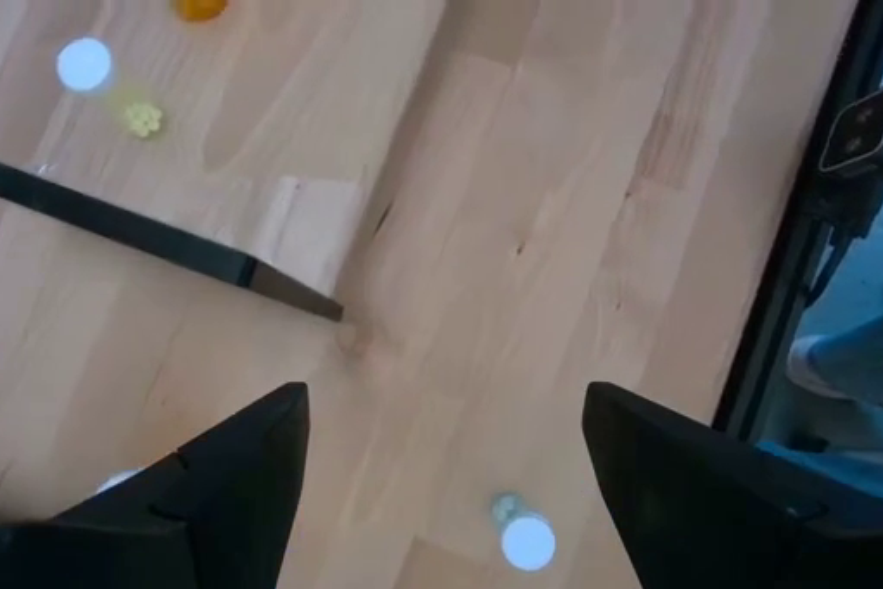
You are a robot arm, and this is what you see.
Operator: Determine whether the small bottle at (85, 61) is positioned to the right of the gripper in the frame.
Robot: No.
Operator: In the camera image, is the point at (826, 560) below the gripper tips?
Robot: Yes.
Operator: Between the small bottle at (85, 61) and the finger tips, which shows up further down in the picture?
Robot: The finger tips.
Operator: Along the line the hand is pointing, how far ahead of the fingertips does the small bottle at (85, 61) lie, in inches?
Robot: ~7.8 in.
